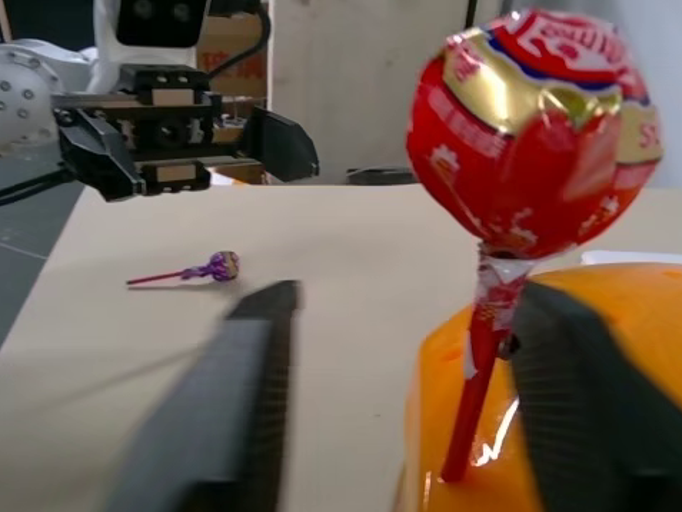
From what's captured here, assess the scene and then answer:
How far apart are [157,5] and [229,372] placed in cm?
23.4

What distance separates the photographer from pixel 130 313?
1.391 feet

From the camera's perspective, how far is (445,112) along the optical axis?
0.07 m

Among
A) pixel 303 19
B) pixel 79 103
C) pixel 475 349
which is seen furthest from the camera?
pixel 303 19

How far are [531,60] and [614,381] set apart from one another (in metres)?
0.04

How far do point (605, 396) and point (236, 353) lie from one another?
0.05m

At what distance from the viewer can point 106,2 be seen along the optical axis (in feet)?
0.83

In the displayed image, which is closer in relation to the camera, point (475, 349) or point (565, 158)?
point (565, 158)

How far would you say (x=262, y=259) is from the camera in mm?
495

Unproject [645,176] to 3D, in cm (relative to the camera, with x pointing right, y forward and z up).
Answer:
(4.0, 7.2, 1.1)

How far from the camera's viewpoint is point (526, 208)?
0.229ft

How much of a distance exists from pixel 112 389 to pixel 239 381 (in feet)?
1.07

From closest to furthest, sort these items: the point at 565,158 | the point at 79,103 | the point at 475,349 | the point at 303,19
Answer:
1. the point at 565,158
2. the point at 475,349
3. the point at 79,103
4. the point at 303,19

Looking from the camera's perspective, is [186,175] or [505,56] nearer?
[505,56]

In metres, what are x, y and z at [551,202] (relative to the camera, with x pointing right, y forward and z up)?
(0.026, 0.069, 0.007)

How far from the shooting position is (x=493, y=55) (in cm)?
7.1

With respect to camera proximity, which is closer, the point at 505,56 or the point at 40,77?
the point at 505,56

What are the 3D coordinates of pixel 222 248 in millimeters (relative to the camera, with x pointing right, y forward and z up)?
(-104, 506, 7)

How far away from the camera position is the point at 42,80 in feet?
1.05

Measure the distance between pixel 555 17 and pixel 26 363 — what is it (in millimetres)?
396

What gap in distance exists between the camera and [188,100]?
0.27 metres

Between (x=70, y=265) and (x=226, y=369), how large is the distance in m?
0.46

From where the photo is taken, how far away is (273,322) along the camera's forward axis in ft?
0.26
